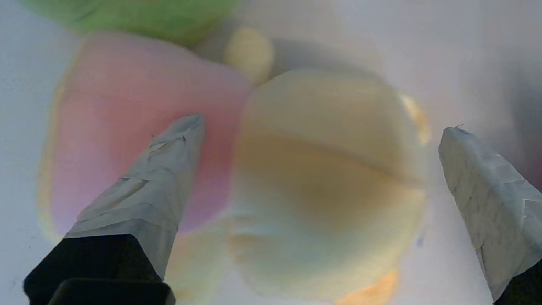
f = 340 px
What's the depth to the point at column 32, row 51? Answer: 208 mm.
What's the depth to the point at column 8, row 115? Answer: 199 mm.
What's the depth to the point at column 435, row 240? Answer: 225 mm.
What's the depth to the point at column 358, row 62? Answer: 252 mm.
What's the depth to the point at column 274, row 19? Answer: 243 mm.
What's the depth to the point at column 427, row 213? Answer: 229 mm.
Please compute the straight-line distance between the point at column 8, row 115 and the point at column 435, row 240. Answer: 271 mm.
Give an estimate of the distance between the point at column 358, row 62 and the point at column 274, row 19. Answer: 70 mm.
